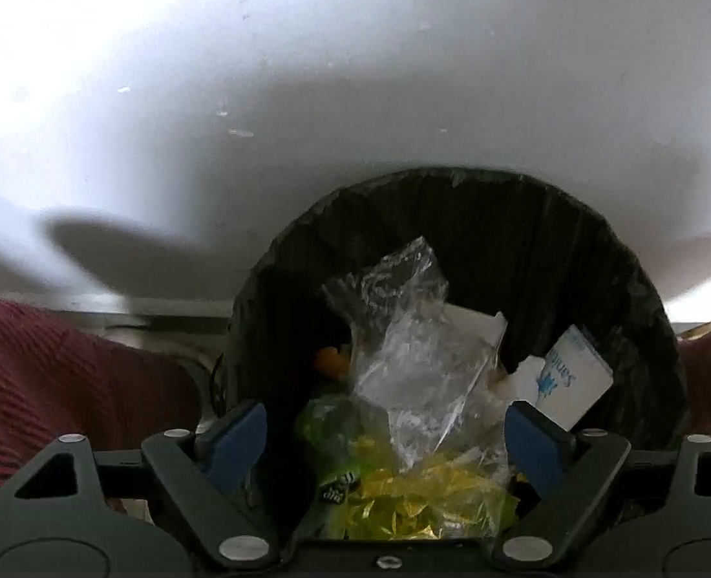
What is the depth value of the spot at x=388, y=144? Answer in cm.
About 26.6 cm
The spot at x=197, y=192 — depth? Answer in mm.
About 319 mm
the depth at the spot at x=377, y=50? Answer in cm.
About 19.9 cm
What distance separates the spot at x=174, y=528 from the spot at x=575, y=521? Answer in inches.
About 2.6 in
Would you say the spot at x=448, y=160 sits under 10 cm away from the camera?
Nope
